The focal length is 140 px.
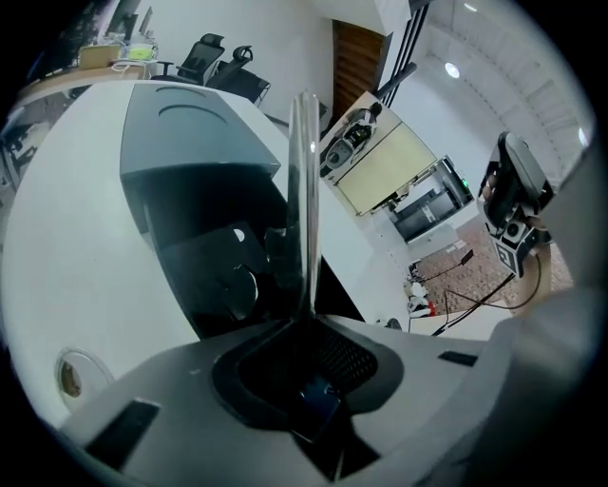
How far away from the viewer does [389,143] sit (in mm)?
2413

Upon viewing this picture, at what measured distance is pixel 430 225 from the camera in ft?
16.681

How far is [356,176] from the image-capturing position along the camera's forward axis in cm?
306.8

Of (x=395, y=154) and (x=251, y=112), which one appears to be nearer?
(x=251, y=112)

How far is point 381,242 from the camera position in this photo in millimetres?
3510

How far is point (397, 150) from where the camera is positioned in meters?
2.375

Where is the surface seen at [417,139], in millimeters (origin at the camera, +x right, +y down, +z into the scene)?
(2239, -2074, 2059)

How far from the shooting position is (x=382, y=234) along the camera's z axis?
3805 mm

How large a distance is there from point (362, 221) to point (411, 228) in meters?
4.116

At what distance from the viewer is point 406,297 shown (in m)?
3.053

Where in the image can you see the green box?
(191,134)

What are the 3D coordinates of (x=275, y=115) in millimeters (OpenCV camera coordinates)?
(-829, -3594, 3229)

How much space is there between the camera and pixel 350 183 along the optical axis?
126.11 inches

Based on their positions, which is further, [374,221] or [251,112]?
[374,221]

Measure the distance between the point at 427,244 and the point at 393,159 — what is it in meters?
4.468

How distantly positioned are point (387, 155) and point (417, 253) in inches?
176.36

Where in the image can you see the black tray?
(223, 277)

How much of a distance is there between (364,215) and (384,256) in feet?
3.777
